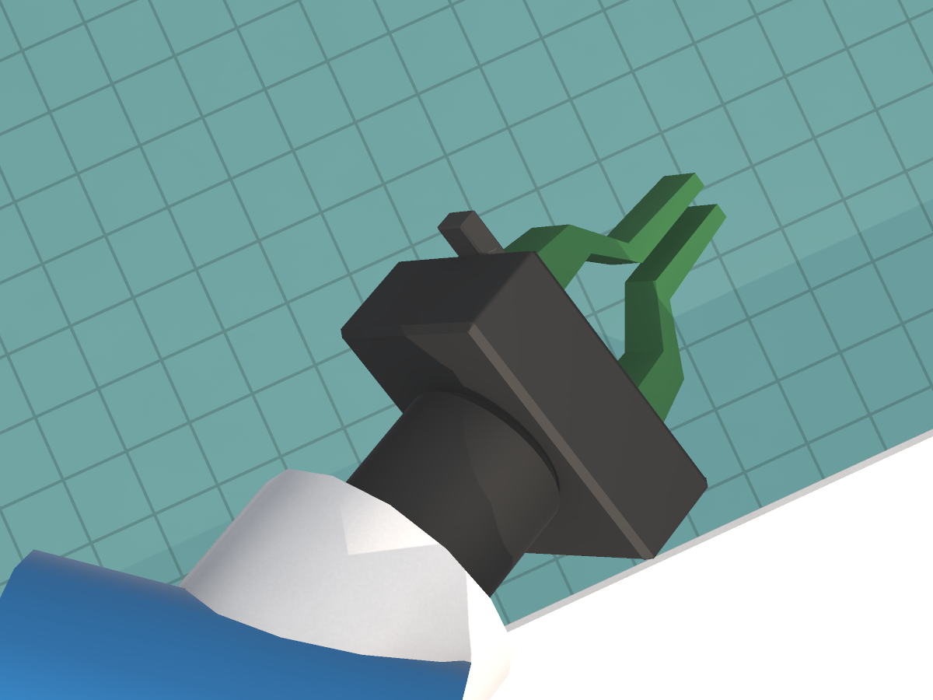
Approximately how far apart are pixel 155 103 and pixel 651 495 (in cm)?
92.8

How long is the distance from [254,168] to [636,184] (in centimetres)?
20.3

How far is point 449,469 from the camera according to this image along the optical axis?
66.2cm

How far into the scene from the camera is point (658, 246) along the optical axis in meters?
0.73

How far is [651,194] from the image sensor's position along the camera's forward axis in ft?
2.38

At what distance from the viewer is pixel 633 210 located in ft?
2.37

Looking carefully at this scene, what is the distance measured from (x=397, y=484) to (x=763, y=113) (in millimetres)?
941

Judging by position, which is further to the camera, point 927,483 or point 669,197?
point 927,483

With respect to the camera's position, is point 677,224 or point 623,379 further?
point 677,224

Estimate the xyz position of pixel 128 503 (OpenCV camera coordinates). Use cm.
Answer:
(-17.8, 8.1, 155.3)

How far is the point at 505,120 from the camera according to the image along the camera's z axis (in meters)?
1.57

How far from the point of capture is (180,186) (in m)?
1.57

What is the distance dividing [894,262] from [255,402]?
347 mm

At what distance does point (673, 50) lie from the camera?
5.170ft

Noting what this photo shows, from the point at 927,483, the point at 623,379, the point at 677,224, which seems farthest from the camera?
the point at 927,483

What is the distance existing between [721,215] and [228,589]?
0.17 meters

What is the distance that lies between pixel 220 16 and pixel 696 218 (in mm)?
884

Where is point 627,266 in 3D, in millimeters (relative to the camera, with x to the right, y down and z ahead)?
(85, -44, 1565)

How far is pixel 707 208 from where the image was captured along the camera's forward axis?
0.73 metres

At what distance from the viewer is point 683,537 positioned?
5.090 ft

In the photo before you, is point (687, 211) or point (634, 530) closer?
point (634, 530)

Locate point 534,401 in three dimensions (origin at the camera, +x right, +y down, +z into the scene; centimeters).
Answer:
(1.5, 1.2, 66.4)

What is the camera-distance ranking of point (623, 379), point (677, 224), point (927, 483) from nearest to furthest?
point (623, 379), point (677, 224), point (927, 483)
